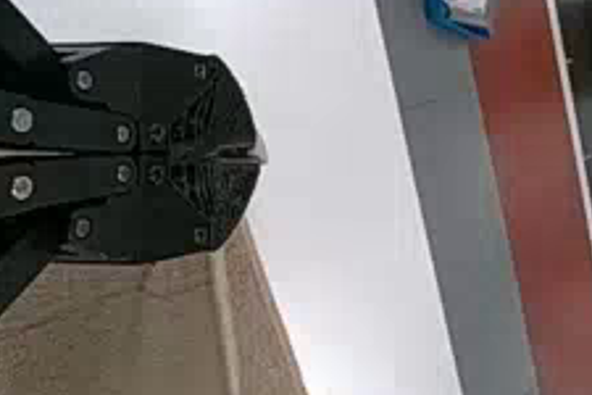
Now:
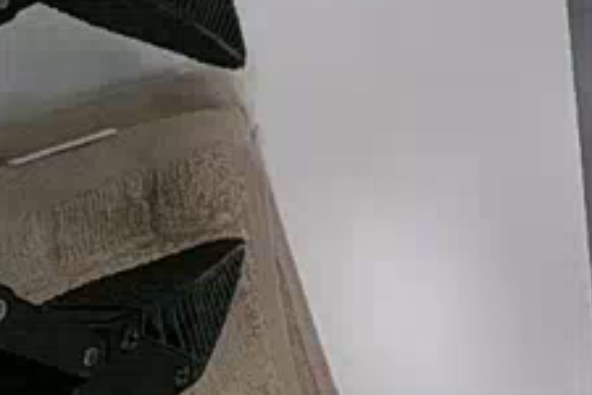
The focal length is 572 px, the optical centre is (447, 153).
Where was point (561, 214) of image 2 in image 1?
[392, 202]
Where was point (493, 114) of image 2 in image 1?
[312, 103]
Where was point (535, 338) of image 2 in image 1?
[377, 317]
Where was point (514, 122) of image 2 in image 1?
[334, 113]
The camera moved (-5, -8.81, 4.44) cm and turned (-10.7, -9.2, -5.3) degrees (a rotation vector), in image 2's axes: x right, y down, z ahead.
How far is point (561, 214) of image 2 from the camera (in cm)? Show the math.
Same point in image 1: (392, 202)
Lens distortion: small
Without the rotation = (392, 202) rotated by (10.7, 9.2, 5.3) degrees = (485, 94)
Disparity in y = 94 - 214 = -120 px
Pixels from centre = 94 - 153 = -59 px
Depth = (focal length * move down - pixels from centre * move ahead) / disparity = (572 * (-8.81) - (-59) * 4.44) / (-120) = (-5039.32 - (-261.96)) / (-120) = -4777.36 / (-120) = 39.8 cm
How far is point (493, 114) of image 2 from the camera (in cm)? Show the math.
Same point in image 1: (312, 103)
Lens distortion: small
Without the rotation = (312, 103) rotated by (10.7, 9.2, 5.3) degrees = (413, -14)
Disparity in y = -14 - 114 = -128 px
Pixels from centre = -14 - 153 = -167 px
Depth = (focal length * move down - pixels from centre * move ahead) / disparity = (572 * (-8.81) - (-167) * 4.44) / (-128) = (-5039.32 - (-741.48)) / (-128) = -4297.84 / (-128) = 33.6 cm
